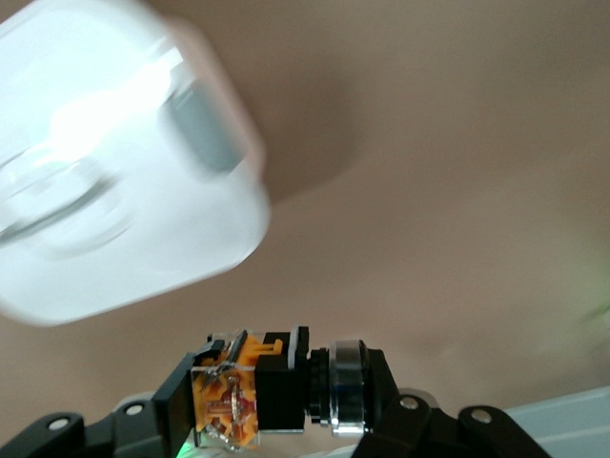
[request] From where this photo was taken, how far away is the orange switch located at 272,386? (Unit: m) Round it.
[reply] 0.13 m.
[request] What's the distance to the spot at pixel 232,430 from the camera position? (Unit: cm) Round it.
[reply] 13 cm.
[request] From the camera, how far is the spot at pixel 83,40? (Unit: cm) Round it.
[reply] 25 cm.
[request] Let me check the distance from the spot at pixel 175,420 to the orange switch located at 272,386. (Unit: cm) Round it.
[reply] 3 cm.
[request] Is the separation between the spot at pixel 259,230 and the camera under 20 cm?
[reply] Nope.
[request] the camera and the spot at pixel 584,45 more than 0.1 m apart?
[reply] Yep.
